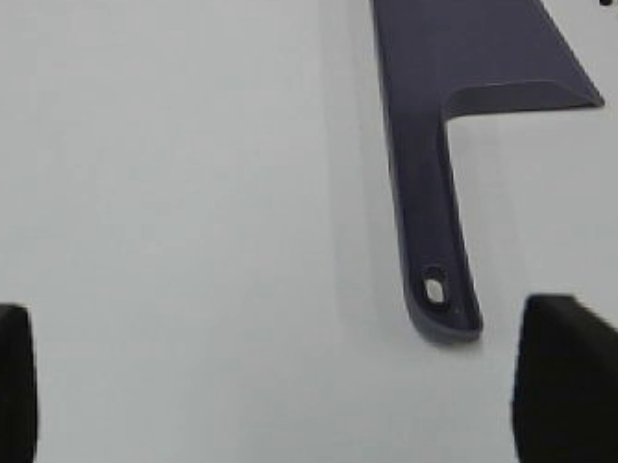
[INFO] the dustpan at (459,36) horizontal side vs hand: right
[INFO] TCP to the dustpan along tool axis (millimetres): 375
